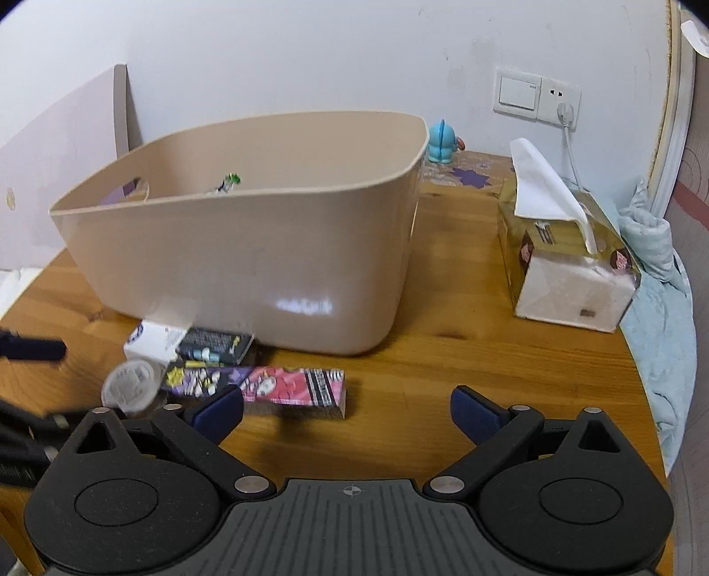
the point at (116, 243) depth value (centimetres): 16
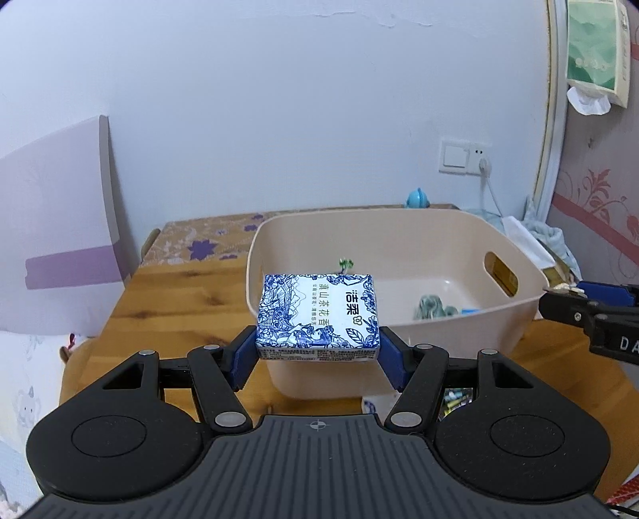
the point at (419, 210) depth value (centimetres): 38
